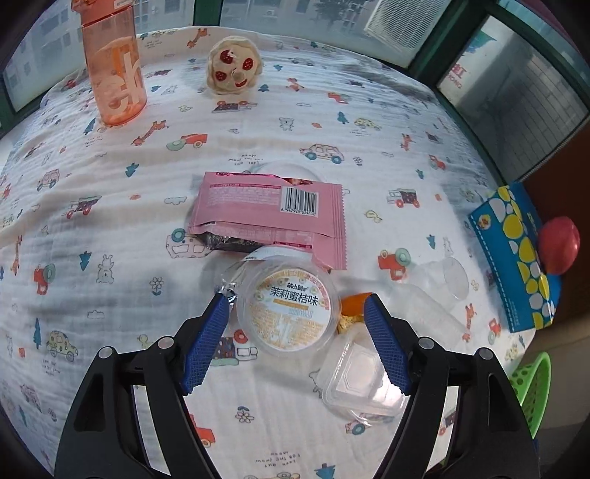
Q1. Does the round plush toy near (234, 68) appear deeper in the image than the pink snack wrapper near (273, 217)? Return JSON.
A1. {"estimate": true}

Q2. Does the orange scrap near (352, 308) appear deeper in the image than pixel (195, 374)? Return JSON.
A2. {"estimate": true}

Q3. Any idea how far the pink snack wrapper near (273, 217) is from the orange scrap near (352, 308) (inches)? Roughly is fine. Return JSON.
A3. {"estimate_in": 4}

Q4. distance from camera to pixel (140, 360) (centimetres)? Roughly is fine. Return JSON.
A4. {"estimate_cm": 6}

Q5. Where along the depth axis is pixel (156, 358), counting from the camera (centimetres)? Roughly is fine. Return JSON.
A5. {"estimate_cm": 6}

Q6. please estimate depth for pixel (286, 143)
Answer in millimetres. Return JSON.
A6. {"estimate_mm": 249}

